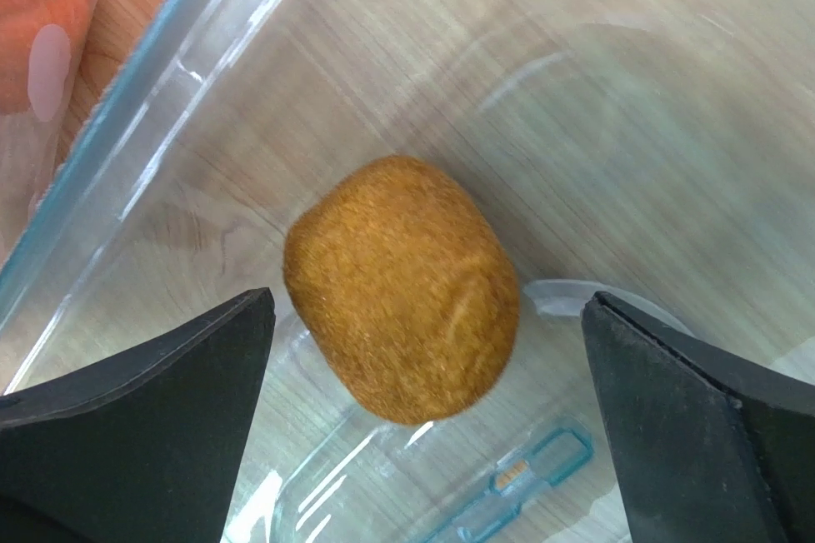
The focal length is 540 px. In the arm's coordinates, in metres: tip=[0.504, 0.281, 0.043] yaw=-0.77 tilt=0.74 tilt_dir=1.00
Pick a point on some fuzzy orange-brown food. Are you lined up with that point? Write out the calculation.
Fuzzy orange-brown food: pixel (401, 287)
Going straight down, the gripper lands at: (424, 303)
Gap right in the picture: about 0.000 m
Gap up in the picture: about 0.011 m
Picture right, in the arm's axes = (cos(yaw), sin(yaw)) = (cos(-0.77), sin(-0.77)) = (0.718, -0.696)
Picture up, in the arm's axes = (-sin(yaw), cos(yaw)) = (0.696, 0.718)
Move = gap right * picture right + gap up * picture up = 0.000 * (0.718, -0.696) + 0.011 * (0.696, 0.718) = (0.008, 0.008) m
Goal = tip + move = (0.504, 0.281) + (0.008, 0.008) = (0.512, 0.289) m
Distance to move = sqrt(0.008^2 + 0.008^2) = 0.011 m
Lined up (within 0.02 m)? 0.011 < 0.02, so yes
